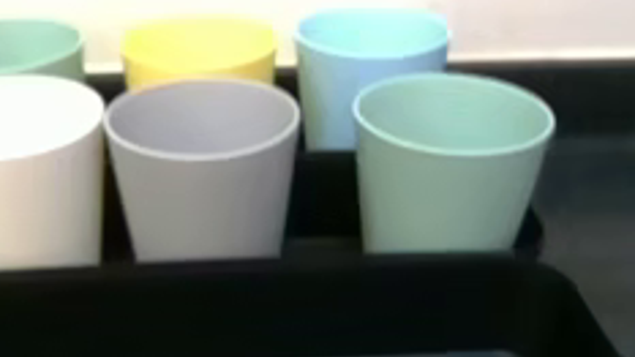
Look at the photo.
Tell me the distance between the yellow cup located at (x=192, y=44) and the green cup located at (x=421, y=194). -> It's about 6.0 inches.
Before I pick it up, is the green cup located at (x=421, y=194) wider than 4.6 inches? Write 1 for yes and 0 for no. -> 0
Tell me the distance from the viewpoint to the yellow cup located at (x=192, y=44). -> Looks like 16.4 inches.
